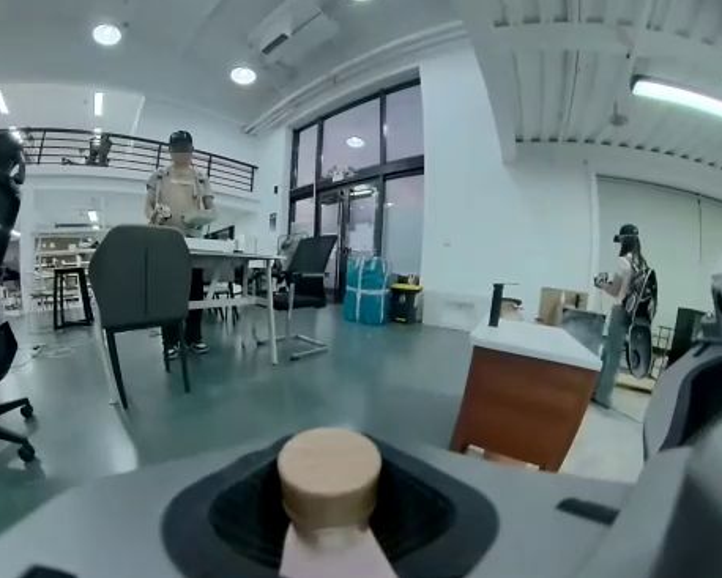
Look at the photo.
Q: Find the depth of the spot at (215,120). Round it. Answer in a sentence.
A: The picture puts the spot at (215,120) at a depth of 4.7 metres.
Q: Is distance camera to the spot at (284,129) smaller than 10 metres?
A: Yes.
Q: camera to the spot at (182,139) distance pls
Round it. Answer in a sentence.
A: From the lens, the spot at (182,139) is about 1.2 metres away.
